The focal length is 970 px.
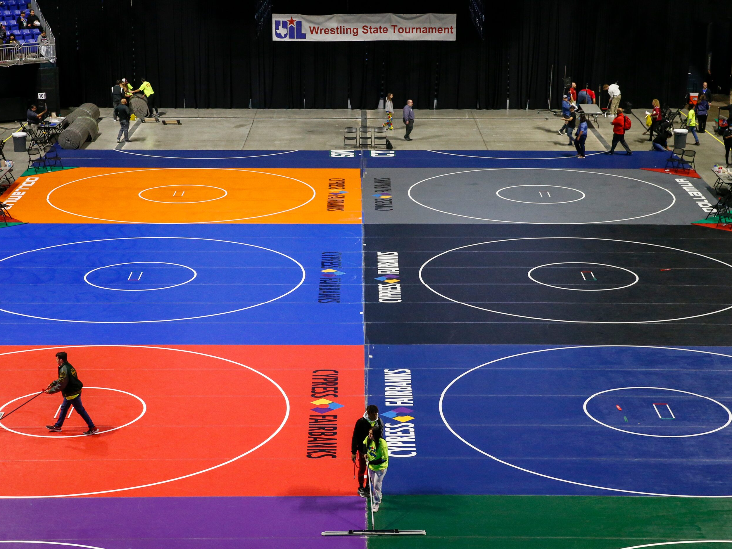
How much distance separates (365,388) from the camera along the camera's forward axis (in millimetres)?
21110

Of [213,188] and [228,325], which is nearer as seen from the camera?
[228,325]

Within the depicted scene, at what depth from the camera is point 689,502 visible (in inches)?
670

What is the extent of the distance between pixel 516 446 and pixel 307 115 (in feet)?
112

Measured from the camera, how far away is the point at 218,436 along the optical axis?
62.9 feet

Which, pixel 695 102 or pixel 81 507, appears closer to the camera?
pixel 81 507

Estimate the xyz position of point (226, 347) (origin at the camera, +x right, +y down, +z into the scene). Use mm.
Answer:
(-3310, 1726, 23190)

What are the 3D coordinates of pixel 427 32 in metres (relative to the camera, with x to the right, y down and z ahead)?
(3.15, -12.47, 50.16)

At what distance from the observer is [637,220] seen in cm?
3304

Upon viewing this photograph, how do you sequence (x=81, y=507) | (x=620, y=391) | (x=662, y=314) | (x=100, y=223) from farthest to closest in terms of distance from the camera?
(x=100, y=223), (x=662, y=314), (x=620, y=391), (x=81, y=507)

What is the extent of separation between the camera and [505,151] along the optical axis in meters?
43.3

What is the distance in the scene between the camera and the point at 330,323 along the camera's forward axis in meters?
24.7

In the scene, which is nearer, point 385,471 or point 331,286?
point 385,471

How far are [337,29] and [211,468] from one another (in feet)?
118

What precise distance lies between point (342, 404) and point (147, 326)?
6.49 m

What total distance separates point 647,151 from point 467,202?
11.9 metres

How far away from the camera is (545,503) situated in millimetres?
17001

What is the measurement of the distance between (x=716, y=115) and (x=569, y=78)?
765 cm

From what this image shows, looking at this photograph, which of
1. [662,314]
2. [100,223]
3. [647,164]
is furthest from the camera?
[647,164]

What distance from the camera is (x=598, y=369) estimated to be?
2201 centimetres

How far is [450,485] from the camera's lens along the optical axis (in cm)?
1758

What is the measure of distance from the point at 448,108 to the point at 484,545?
1519 inches

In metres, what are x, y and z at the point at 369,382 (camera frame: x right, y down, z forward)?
(0.08, 2.38, 21.41)
